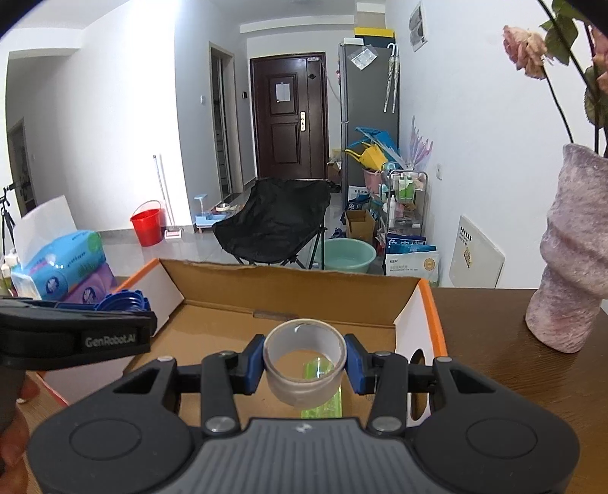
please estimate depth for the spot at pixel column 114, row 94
1.88 m, roughly.
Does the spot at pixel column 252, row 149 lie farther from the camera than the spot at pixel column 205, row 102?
Yes
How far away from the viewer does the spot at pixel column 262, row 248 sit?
1.34 m.
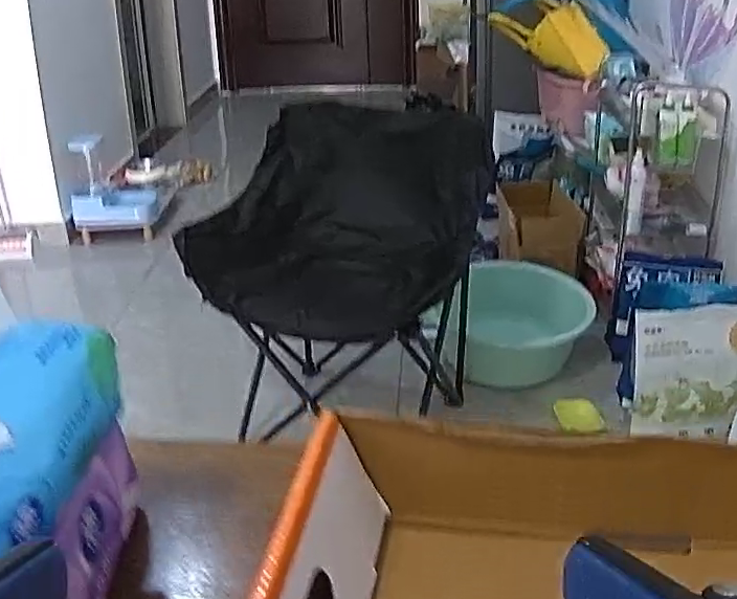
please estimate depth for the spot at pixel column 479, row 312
1.89 m, roughly.
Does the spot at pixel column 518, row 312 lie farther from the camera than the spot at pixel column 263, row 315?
Yes
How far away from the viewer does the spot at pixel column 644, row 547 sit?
0.37 m.
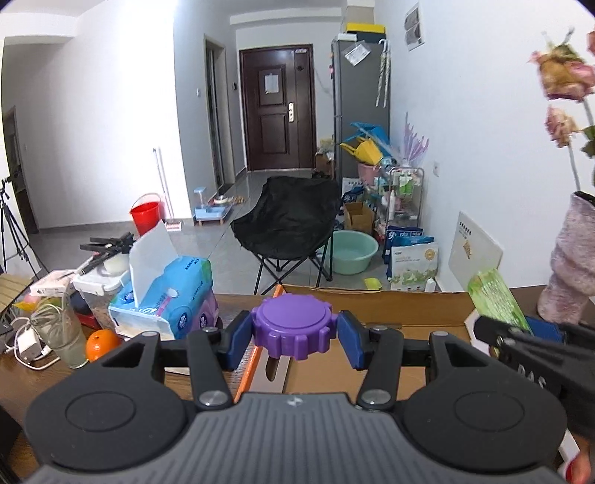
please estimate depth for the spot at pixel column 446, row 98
1.25 m, roughly.
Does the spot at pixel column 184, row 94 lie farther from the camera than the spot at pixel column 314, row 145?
No
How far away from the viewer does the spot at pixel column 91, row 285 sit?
0.32 m.
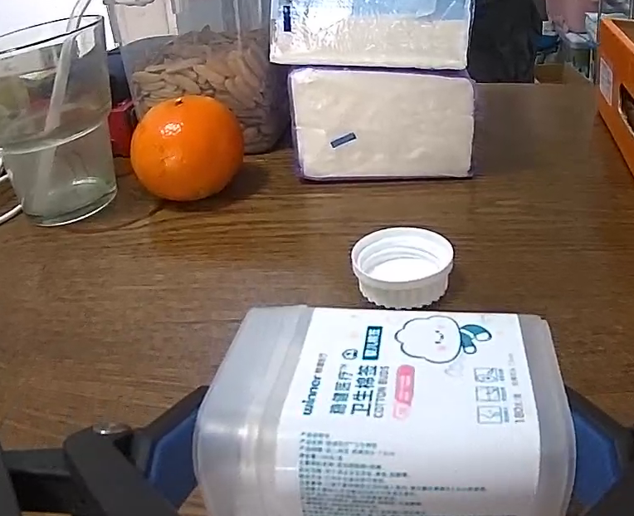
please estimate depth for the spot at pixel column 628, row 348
0.21 m, roughly.
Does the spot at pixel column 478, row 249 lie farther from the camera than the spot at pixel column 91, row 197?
No
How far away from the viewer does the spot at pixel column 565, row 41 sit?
2.32 m.
